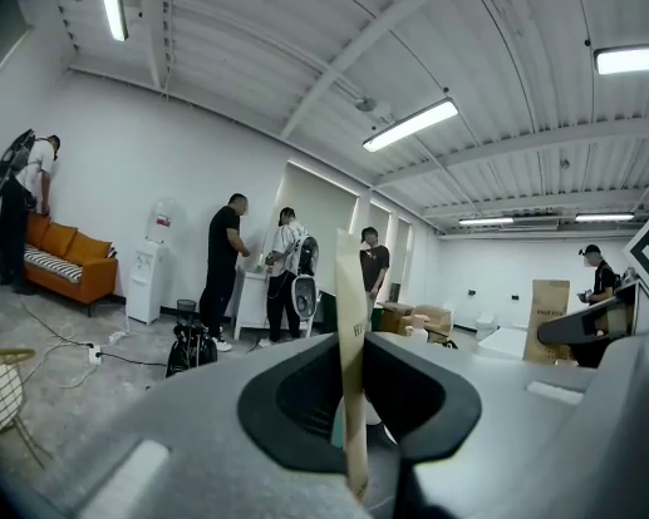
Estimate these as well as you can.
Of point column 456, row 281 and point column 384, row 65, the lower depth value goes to point column 384, row 65.
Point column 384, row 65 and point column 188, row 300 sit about 333 cm from each other.
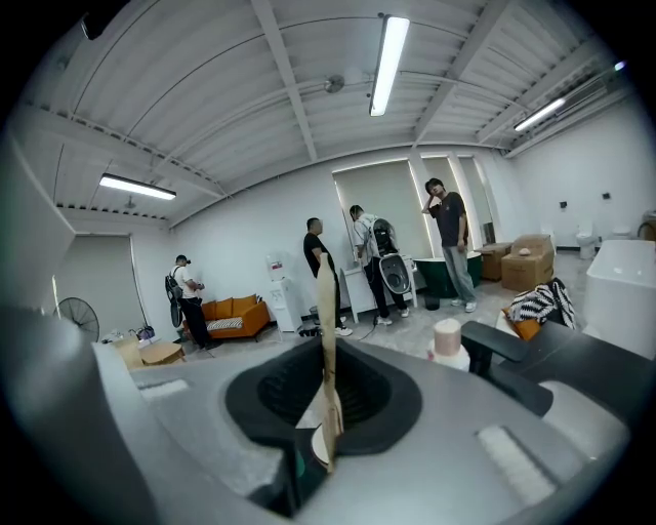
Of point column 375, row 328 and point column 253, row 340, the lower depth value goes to point column 375, row 328.
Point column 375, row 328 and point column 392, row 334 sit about 27 cm from each other.
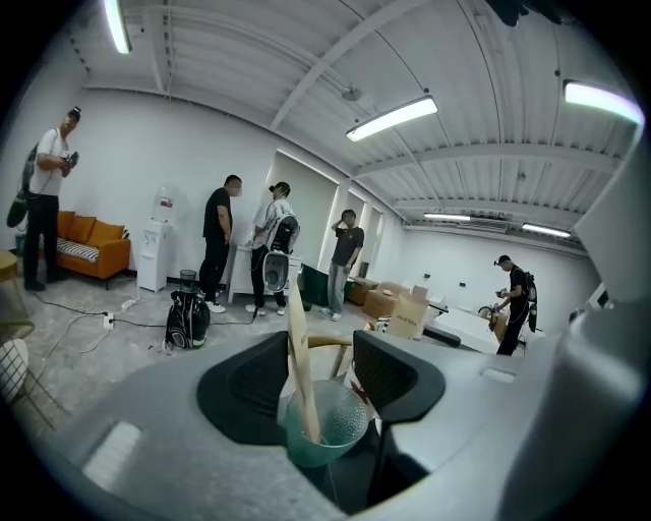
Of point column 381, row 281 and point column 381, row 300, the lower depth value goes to point column 381, row 300.
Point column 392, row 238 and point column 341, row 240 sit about 307 cm from each other.
